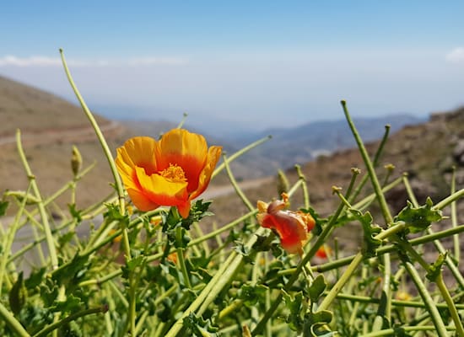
what is distance of the green seed pod at pixel [76, 161] to the camera

Depth: 0.662m.

Camera-to-thin green stalk at pixel [99, 136] range?

It's 0.472m away.

Guess how far the orange flower at pixel [166, 169] is from the lens.

0.477m from the camera.

Find the distance between the thin green stalk at pixel [99, 136] and the orange flower at pixel [166, 169].

I get 0.046m.

How far away from the viewer does point [148, 200] sit?

Maybe 0.433m.

Estimate how far from the lens the yellow petal at pixel [207, 171] is.

Around 0.441m.

